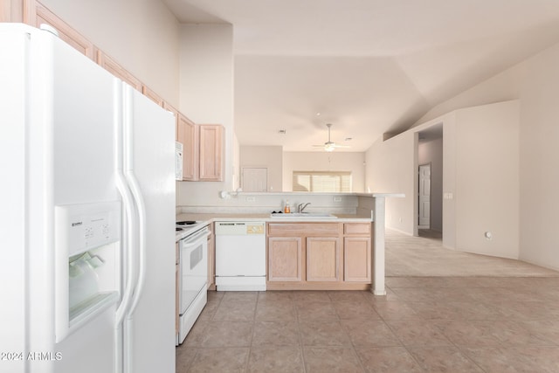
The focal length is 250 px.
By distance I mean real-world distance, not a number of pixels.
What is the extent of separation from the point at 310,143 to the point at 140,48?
7.42 m

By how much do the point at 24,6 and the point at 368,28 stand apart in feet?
12.9

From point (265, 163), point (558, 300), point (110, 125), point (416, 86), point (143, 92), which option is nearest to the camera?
point (110, 125)

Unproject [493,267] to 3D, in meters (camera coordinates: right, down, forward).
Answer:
(3.43, 1.30, 4.03)

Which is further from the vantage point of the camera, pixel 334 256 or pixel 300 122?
pixel 300 122

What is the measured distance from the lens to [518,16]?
3.41 metres

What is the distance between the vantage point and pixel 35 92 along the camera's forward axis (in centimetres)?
67

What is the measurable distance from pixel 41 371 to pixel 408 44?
5413 mm

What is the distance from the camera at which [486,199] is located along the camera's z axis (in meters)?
4.80

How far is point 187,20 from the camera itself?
3.72m

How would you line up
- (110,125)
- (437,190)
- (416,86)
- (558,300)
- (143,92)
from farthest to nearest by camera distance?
(437,190), (416,86), (558,300), (143,92), (110,125)

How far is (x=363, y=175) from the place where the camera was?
34.6ft

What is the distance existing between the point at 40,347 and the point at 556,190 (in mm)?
5842

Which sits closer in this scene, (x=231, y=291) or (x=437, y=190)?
(x=231, y=291)

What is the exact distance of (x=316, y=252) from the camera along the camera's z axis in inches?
122

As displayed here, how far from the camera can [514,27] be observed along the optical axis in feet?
12.0

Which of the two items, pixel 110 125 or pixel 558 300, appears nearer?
pixel 110 125

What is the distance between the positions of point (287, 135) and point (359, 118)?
251 centimetres

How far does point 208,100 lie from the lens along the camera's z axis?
380cm

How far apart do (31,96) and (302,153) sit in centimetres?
1015

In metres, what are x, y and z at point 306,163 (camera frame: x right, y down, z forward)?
(1.12, -0.96, 10.62)

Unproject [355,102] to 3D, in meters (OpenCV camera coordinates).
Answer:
(1.93, -2.15, 6.45)

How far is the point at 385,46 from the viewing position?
4.36 metres
